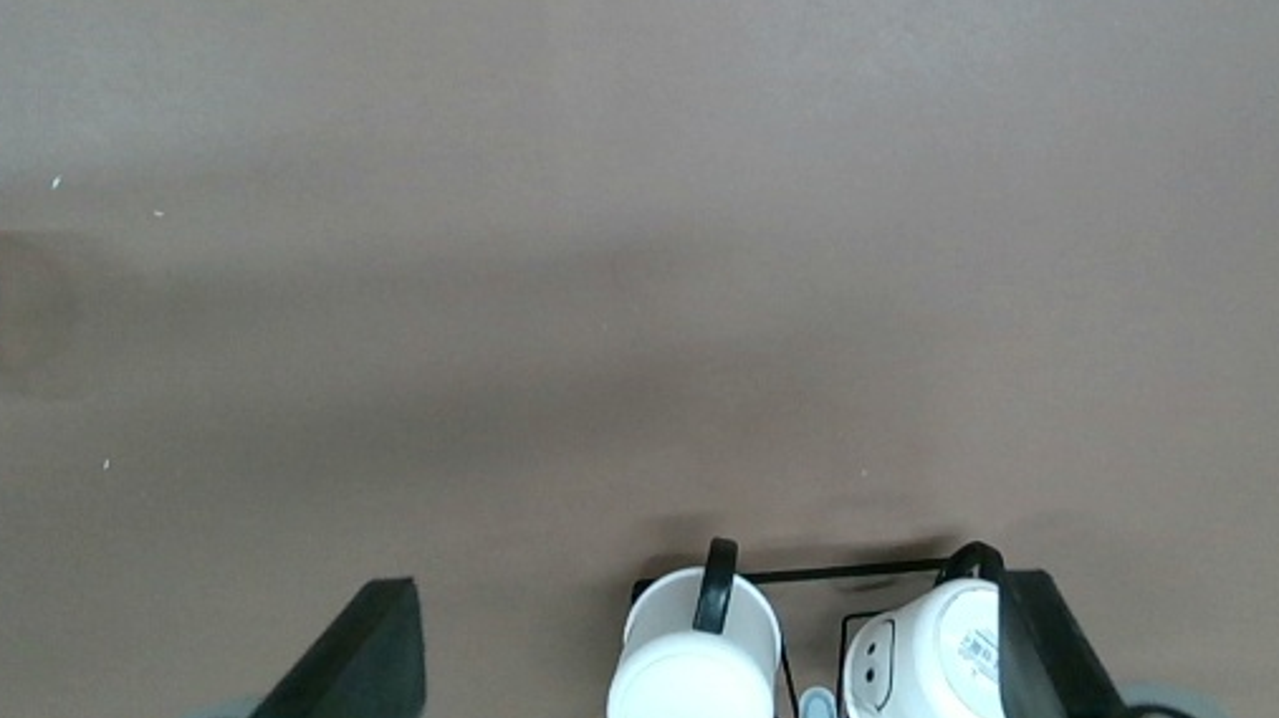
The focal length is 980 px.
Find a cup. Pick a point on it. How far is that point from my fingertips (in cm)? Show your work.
Where the fingertips would meet: pixel (712, 590), depth ≈ 16.4 cm
Cup: pixel (696, 678), depth ≈ 50.1 cm
Forward = object depth − fingertip depth = 50.1 − 16.4 = 33.7 cm
Right of the fingertips ≈ -3.1 cm
Down from the fingertips ≈ 16.9 cm
Distance = √(forward² + right² + down²) = √(33.7² + (-3.1)² + 16.9²) = 37.8 cm
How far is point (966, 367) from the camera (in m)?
0.629
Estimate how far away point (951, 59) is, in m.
0.602
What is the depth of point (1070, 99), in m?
0.606
